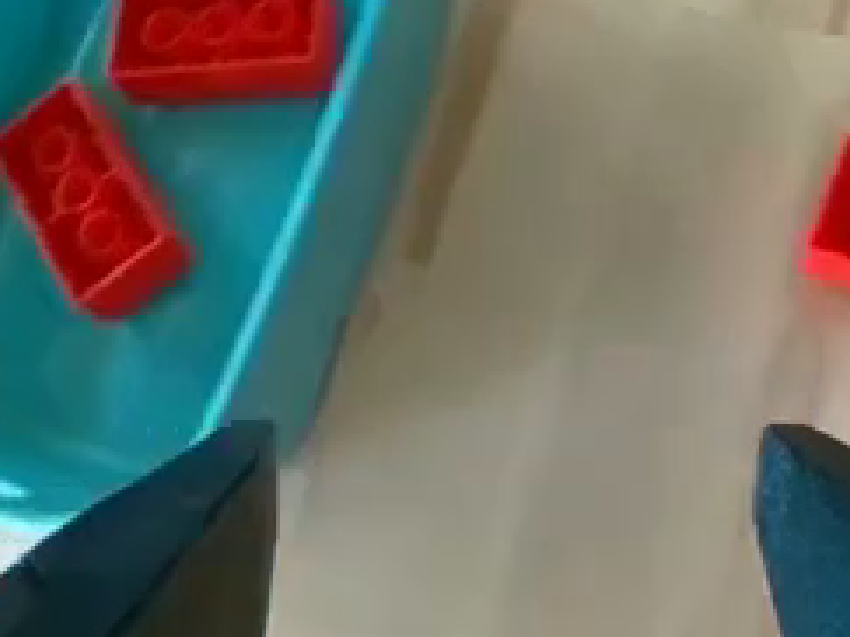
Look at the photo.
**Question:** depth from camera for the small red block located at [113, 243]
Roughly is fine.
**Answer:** 31 centimetres

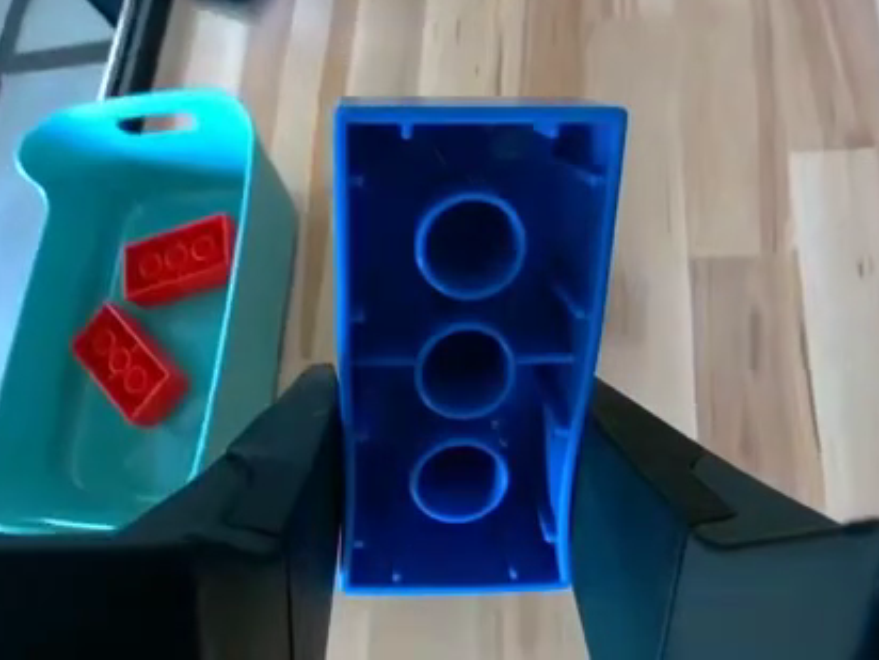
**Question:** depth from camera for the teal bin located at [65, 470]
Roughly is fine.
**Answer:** 36 centimetres

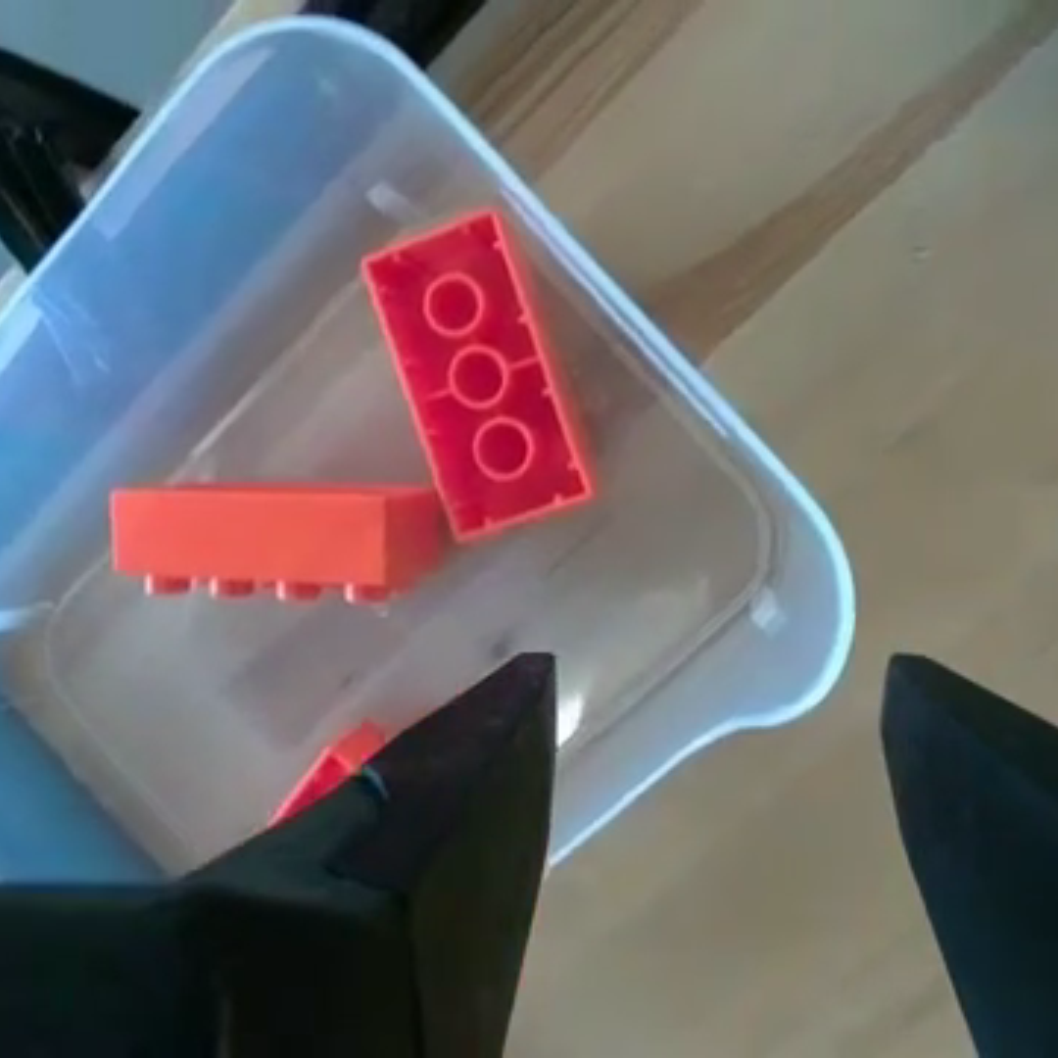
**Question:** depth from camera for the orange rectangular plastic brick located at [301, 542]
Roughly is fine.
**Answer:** 20 centimetres

